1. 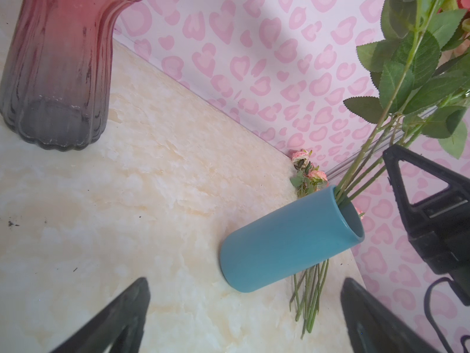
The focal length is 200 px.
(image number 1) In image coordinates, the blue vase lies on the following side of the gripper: right.
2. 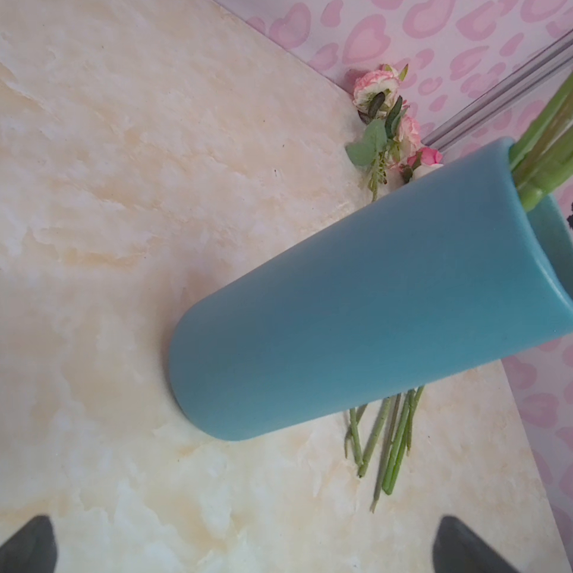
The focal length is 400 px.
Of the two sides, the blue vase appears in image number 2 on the right.
